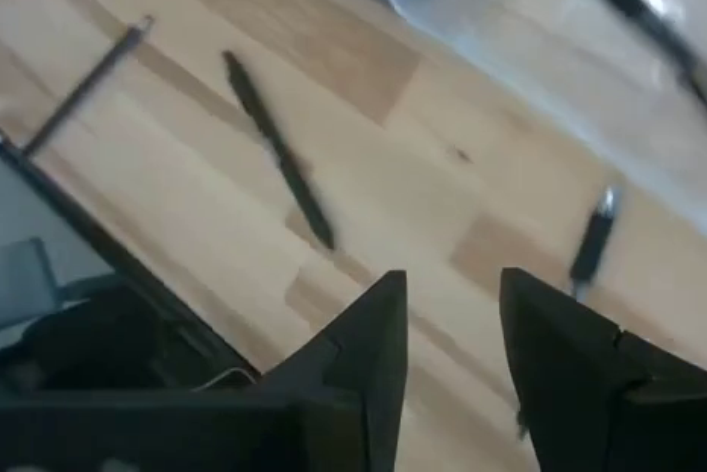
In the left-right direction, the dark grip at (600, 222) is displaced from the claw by nine centimetres to the right.
